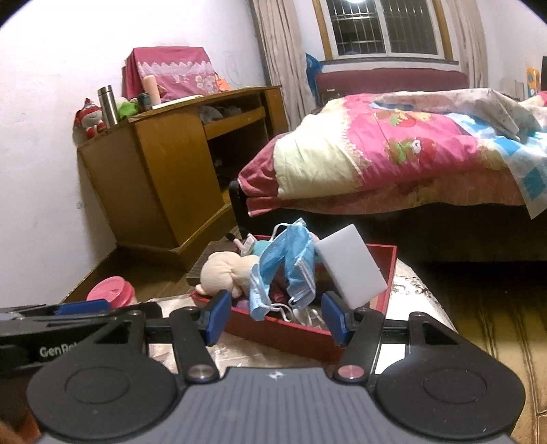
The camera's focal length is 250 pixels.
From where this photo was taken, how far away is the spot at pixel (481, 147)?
36.1 centimetres
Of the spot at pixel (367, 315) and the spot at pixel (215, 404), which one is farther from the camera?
the spot at pixel (367, 315)
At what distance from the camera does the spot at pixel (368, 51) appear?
220.6 centimetres
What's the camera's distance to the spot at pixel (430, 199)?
46.2 centimetres
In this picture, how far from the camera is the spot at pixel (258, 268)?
35.1 centimetres
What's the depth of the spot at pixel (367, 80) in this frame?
213.7 centimetres
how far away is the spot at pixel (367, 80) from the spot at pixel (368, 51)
54.6 centimetres
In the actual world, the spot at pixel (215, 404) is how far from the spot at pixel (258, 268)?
30.7 centimetres
